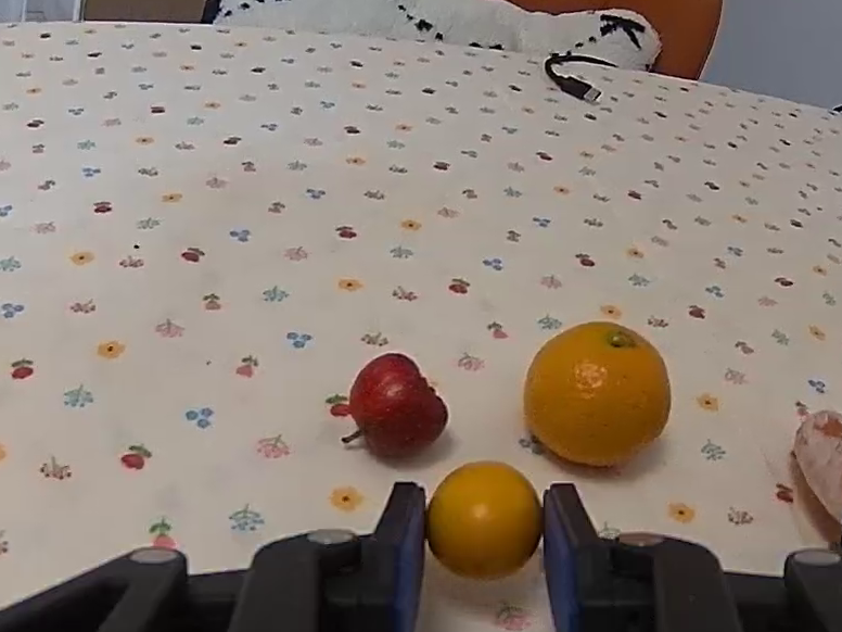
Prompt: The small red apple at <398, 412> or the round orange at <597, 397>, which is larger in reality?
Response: The round orange.

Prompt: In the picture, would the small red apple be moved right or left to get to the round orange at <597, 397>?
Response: Right.

